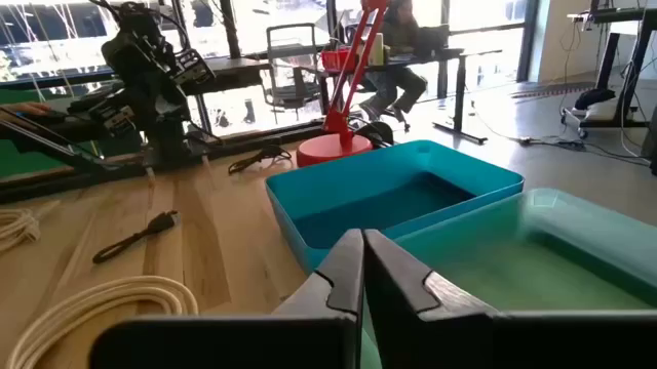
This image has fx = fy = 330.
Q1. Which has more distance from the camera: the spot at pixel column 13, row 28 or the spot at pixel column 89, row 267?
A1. The spot at pixel column 13, row 28

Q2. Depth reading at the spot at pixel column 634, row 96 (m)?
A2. ~2.87 metres

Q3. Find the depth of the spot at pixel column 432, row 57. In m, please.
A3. ~2.69 metres

